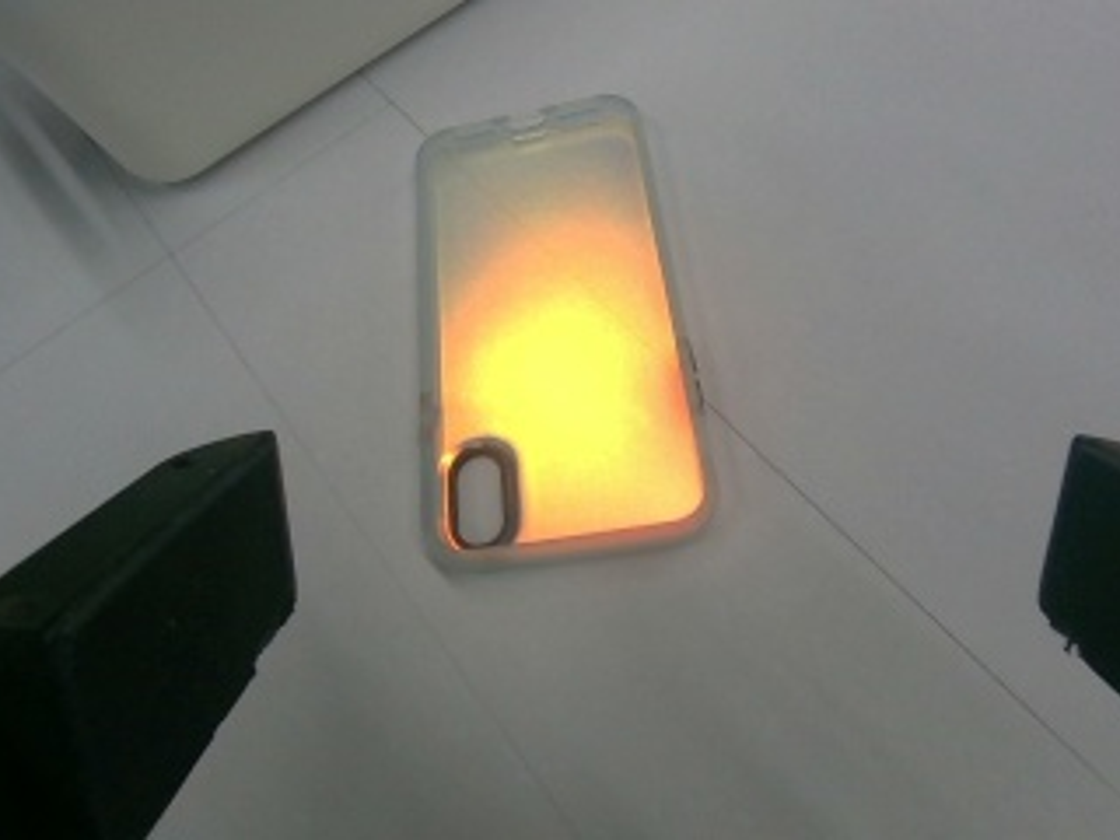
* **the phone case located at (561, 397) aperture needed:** 7.3 cm
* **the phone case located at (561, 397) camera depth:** 21.3 cm
